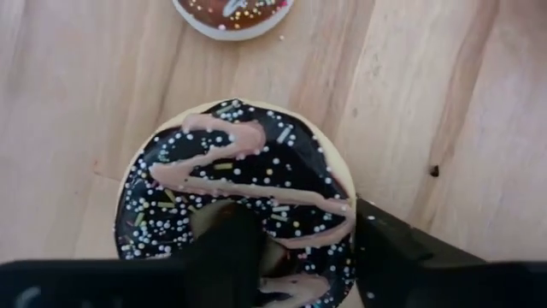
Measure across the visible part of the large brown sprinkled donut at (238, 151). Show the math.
Physical size: about 6.7 cm
Edge pixels: (133, 159), (350, 233)
Apparent size = sqrt((350 - 133)^2 + (233 - 159)^2) = 229 px
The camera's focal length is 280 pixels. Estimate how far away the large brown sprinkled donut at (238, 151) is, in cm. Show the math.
Depth = focal length * physical size / apparent size = 280 * 6.7 / 229 = 8.2 cm
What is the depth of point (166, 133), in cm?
7.8
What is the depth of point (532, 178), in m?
0.103
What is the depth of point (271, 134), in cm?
7.6
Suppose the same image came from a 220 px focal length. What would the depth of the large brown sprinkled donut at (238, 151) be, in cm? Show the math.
Depth = focal length * physical size / apparent size = 220 * 6.7 / 229 = 6.4 cm
